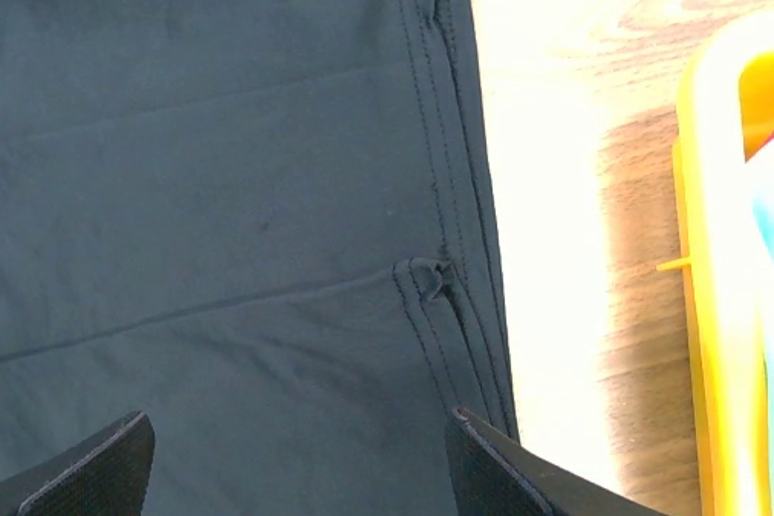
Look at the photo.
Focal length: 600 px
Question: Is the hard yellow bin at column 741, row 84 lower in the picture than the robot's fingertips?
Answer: no

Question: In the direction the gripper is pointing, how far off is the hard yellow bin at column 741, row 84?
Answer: approx. 8.0 cm

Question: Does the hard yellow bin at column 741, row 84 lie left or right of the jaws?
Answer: right

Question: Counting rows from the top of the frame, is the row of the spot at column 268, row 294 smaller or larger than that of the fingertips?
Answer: smaller

